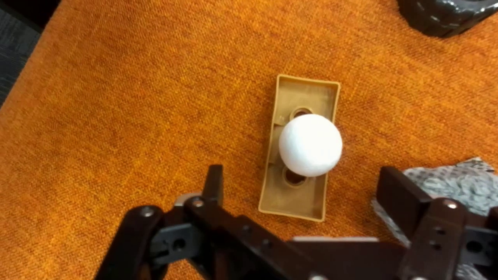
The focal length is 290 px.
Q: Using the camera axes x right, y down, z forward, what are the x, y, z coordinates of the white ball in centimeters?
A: (3.4, 0.1, 15.6)
